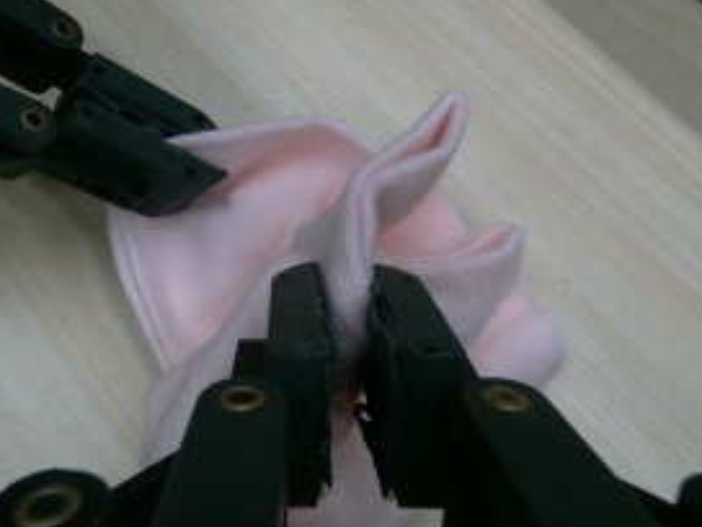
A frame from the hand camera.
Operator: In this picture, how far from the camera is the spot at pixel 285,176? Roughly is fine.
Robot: about 14 cm
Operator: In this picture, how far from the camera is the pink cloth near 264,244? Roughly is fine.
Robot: about 14 cm
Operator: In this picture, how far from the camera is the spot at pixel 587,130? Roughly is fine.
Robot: about 18 cm
